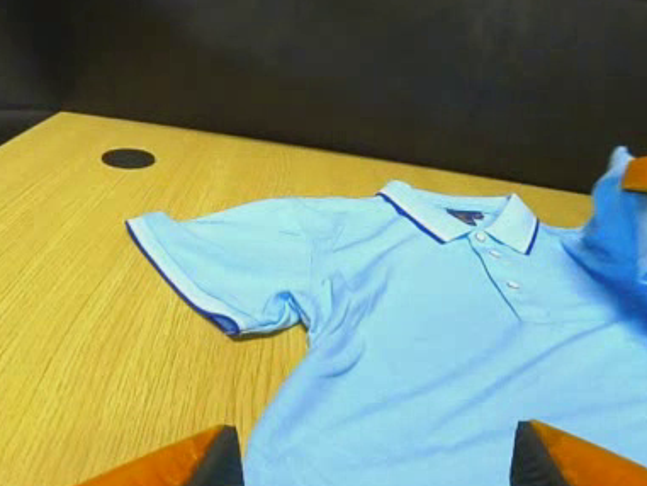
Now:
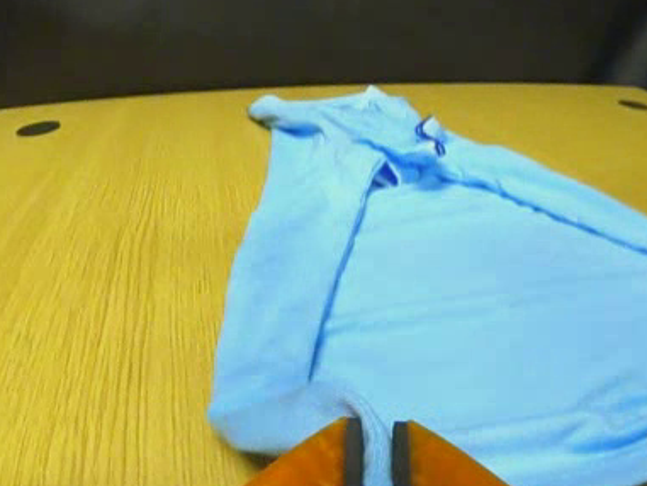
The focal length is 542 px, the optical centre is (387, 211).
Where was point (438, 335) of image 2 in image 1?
out of view
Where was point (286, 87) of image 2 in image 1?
[411, 166]
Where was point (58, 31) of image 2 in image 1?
[171, 44]
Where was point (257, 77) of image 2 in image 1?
[381, 147]
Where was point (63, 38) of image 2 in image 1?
[175, 54]
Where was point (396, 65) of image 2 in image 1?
[533, 161]
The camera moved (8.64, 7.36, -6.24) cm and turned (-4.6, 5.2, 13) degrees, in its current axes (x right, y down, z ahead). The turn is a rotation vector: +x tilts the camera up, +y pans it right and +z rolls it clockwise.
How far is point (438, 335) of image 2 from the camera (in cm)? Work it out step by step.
Same point in image 1: out of view, so can't triangulate
Depth ≈ 25.1 cm
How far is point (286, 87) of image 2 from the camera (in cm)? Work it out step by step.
Same point in image 1: (411, 166)
Lens distortion: too large to triangulate
Depth ≈ 71.0 cm
